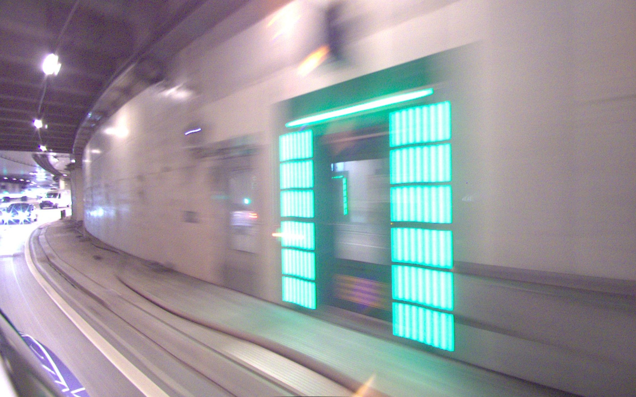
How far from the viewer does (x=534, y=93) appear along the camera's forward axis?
2408 mm

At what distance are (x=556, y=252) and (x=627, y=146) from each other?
790 millimetres

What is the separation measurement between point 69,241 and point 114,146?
5.82 meters

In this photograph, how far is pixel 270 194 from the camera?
4.46 m

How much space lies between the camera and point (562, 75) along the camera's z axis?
2.31 m

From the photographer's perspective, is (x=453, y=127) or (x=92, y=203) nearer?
(x=453, y=127)

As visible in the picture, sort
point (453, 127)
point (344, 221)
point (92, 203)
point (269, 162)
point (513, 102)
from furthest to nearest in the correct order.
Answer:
point (92, 203) > point (269, 162) > point (344, 221) > point (453, 127) > point (513, 102)

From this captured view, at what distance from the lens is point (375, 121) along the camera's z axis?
10.9 ft

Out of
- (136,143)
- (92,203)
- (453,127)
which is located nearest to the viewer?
(453,127)

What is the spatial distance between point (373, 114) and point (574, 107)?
1.61m

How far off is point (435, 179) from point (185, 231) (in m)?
4.93

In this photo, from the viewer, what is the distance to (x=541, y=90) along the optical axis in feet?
7.82

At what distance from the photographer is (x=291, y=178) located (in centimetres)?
420

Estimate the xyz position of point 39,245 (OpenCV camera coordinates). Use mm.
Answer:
(-10650, 1825, 12886)

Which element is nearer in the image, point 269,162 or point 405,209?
point 405,209

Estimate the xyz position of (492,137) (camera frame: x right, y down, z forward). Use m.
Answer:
(1.42, -0.46, 2.61)

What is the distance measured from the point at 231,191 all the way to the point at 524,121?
3861mm

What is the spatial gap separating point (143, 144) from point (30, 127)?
12.9 meters

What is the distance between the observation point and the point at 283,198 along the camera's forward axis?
14.1 feet

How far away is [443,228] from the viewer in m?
2.89

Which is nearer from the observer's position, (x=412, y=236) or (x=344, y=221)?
(x=412, y=236)

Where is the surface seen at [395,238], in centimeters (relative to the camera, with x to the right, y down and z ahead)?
(90, 43, 361)

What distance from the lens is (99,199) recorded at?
40.3 ft
